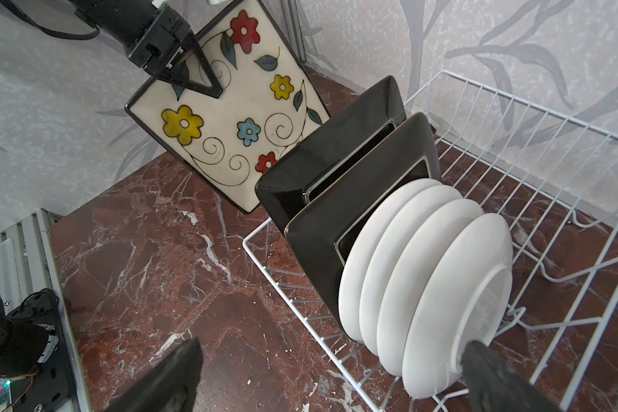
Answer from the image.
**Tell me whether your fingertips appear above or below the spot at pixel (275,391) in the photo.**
Above

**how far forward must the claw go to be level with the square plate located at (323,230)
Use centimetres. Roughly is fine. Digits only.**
14

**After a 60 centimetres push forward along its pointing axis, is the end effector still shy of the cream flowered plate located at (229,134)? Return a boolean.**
False

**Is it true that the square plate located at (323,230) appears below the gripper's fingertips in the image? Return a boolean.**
False

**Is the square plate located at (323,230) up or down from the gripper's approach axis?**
down

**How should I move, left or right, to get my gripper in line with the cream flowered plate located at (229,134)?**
left

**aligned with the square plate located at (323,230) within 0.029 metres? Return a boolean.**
False

